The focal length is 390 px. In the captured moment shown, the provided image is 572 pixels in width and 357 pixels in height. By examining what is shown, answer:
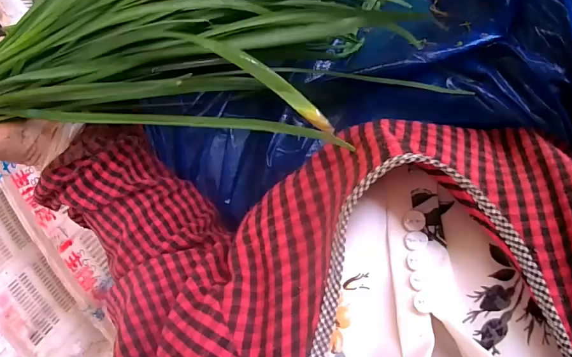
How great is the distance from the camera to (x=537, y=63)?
0.297 meters

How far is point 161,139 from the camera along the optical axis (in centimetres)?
37.6

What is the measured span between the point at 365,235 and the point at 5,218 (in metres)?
1.138

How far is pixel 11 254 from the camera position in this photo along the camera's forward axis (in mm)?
904

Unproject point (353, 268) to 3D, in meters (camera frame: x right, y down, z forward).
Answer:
(0.035, 0.048, 0.202)

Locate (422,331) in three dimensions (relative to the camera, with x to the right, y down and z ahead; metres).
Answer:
(0.064, 0.074, 0.169)

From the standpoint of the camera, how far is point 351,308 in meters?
0.190

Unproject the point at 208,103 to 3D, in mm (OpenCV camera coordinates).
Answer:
(-77, -73, 374)

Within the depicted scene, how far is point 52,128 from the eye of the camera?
0.923ft

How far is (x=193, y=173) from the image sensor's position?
39.3cm

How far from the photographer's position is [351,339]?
0.595 feet

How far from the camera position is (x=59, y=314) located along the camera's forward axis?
0.964m

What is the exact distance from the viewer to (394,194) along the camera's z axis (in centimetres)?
21.8
